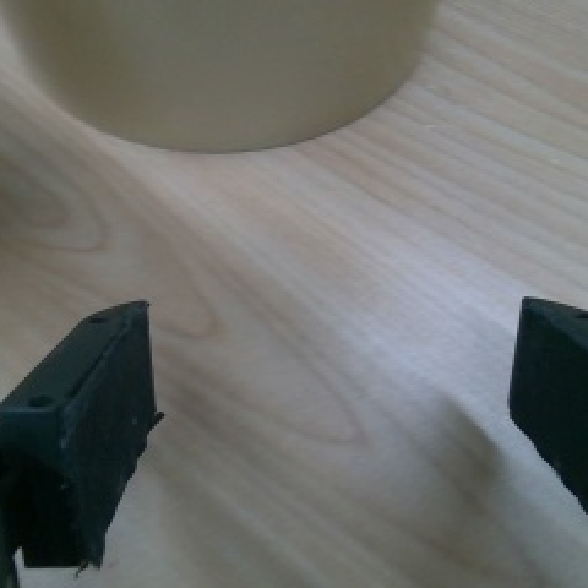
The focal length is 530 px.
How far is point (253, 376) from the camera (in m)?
0.12
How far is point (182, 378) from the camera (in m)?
0.12
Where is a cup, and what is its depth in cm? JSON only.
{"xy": [189, 74], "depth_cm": 12.2}
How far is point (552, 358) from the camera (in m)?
0.08
